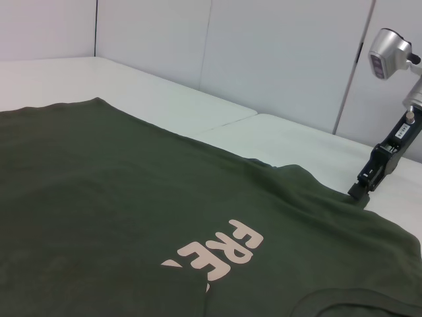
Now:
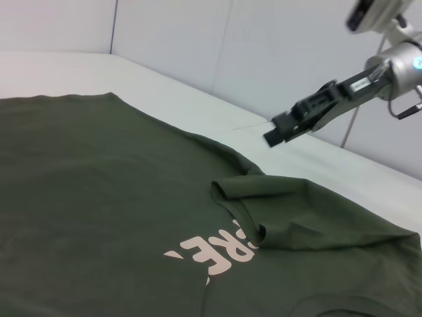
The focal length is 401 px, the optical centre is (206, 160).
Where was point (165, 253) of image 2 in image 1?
[163, 263]
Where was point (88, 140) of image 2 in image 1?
[77, 151]
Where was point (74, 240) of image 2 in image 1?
[70, 257]
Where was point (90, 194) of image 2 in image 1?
[84, 207]
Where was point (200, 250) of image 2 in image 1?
[197, 256]
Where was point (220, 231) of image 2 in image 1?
[217, 234]
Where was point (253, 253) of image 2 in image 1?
[251, 254]
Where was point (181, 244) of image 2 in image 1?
[178, 251]
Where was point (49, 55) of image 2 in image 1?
[33, 64]
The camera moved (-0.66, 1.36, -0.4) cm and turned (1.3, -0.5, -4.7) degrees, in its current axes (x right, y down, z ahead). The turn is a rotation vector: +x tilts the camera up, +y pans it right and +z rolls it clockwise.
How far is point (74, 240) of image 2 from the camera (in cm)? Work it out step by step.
In image 1: (70, 257)
Lens distortion: small
With the camera's turn undone = (70, 257) rotated by (-1.3, 0.5, 4.7) degrees = (65, 255)
Disparity in y = 255 - 240 = 15 px
Pixels from centre = 255 - 160 = 95 px
Depth = (focal length * move down - pixels from centre * move ahead) / disparity = (401 * 1.36 - 95 * (-0.4)) / 15 = (545.36 - (-38)) / 15 = 583.36 / 15 = 38.9 cm
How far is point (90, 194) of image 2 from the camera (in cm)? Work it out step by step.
In image 1: (84, 207)
Lens distortion: small
With the camera's turn undone = (84, 207) rotated by (-1.3, 0.5, 4.7) degrees = (84, 206)
Disparity in y = 206 - 194 = 12 px
Pixels from centre = 206 - 160 = 46 px
Depth = (focal length * move down - pixels from centre * move ahead) / disparity = (401 * 1.36 - 46 * (-0.4)) / 12 = (545.36 - (-18.4)) / 12 = 563.76 / 12 = 47.0 cm
